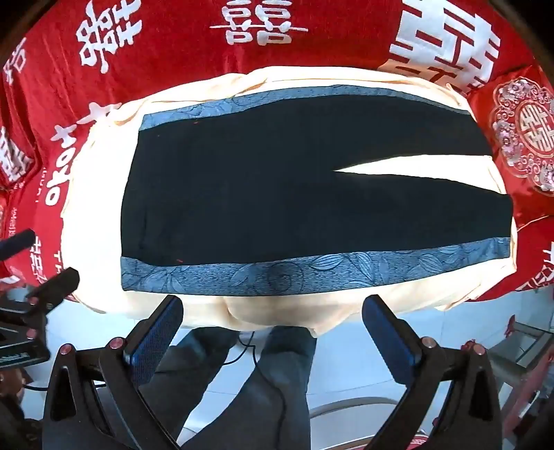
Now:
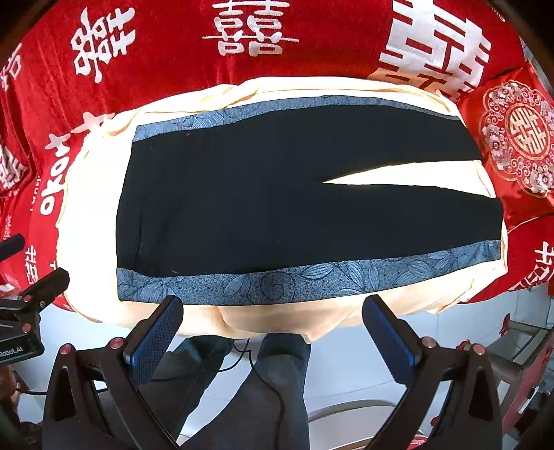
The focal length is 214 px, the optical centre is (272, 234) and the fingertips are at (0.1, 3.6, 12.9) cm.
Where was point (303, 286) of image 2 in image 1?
[311, 277]
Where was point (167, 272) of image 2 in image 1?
[172, 261]
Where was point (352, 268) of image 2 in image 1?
[362, 259]
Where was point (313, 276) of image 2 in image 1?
[322, 266]
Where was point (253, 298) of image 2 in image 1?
[260, 289]
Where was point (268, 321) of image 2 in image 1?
[274, 313]
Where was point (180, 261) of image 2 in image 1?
[187, 251]
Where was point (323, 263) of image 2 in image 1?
[332, 254]
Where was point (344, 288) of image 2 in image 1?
[353, 280]
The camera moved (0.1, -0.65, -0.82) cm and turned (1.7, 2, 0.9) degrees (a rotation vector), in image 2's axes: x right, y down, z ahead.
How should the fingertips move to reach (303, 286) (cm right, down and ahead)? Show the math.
Same point in image 1: (311, 277)
Lens distortion: small
Without the rotation = (311, 277) rotated by (-1.7, -2, -0.9) degrees = (304, 283)
Parallax in y = 283 - 286 = -3 px, too small to triangulate
Depth ~ 29.9 cm
Right of the camera ~ 4.4 cm
Down from the camera ~ 7.5 cm
From the fingertips = (right, down, depth) - fingertips = (4.4, 7.5, 29.9) - (0.1, 3.6, 12.9) = (4.3, 3.9, 17.0) cm
Would closing now pinch that exact spot? no
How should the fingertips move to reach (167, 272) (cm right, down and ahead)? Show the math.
Same point in image 1: (172, 261)
Lens distortion: too large to triangulate
Depth ~ 30.2 cm
Right of the camera ~ -16.5 cm
Down from the camera ~ 6.0 cm
From the fingertips = (right, down, depth) - fingertips = (-16.5, 6.0, 30.2) - (0.1, 3.6, 12.9) = (-16.6, 2.4, 17.3) cm
Would closing now pinch that exact spot? no
